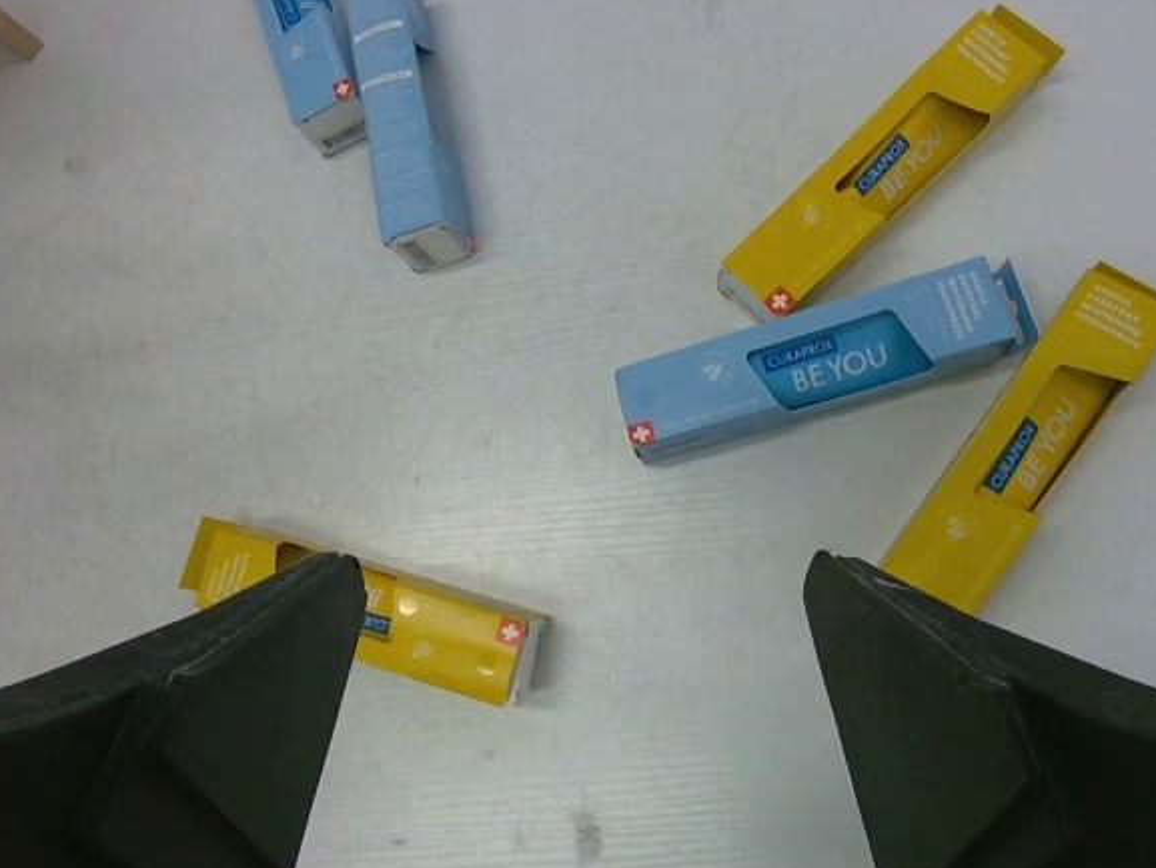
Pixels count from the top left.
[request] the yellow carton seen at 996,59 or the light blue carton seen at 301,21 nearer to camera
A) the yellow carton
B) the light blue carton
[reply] A)
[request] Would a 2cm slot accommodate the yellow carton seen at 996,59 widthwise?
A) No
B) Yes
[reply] A)
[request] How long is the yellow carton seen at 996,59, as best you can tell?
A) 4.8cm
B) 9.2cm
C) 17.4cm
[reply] C)
